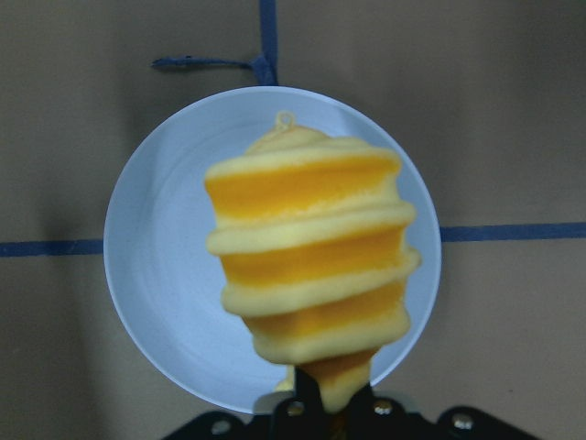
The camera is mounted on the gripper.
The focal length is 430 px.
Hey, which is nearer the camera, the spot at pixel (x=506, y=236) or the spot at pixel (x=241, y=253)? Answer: the spot at pixel (x=241, y=253)
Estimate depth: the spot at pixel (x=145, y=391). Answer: 30.3 centimeters
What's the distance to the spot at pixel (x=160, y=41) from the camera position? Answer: 26.2 centimeters
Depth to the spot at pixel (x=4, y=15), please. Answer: 26.3 centimeters
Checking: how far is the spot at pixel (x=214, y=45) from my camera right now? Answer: 26.1 centimeters
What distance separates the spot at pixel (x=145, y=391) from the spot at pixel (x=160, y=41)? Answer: 23.7 centimeters
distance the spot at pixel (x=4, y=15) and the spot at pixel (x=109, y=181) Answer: 12.1 centimeters
